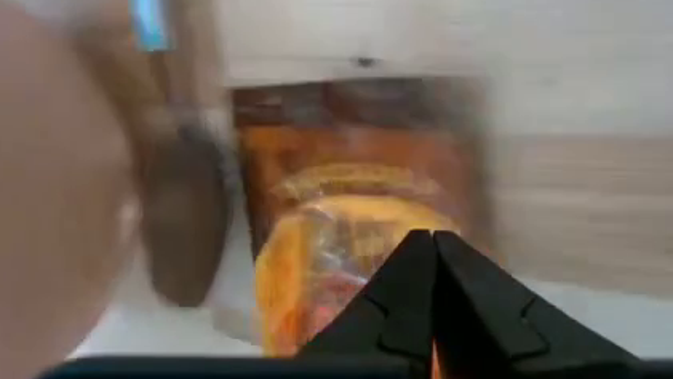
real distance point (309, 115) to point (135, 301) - 13 cm.
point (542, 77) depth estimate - 11 cm.
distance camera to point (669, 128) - 10 cm.
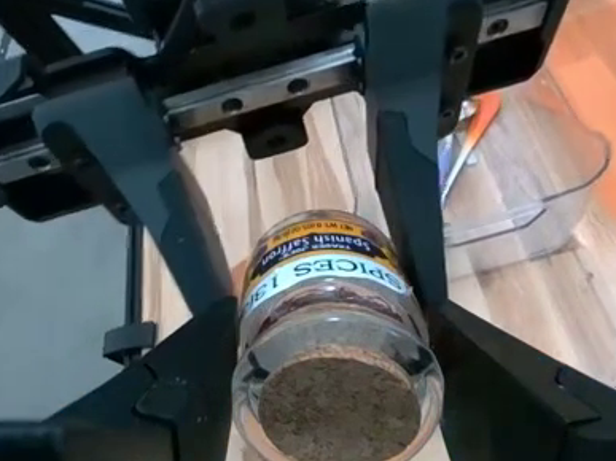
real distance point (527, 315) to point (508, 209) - 10 cm.
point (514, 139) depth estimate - 48 cm.
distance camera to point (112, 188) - 14 cm.
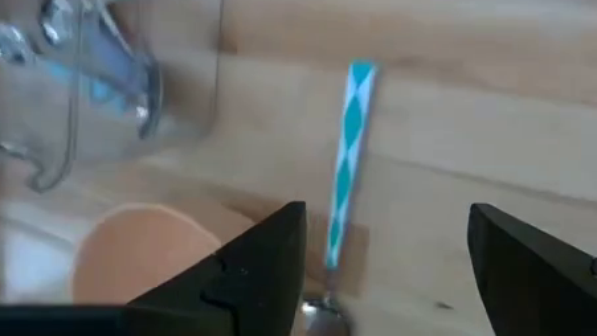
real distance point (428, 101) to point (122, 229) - 19 cm.
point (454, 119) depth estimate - 21 cm.
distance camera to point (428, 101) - 22 cm.
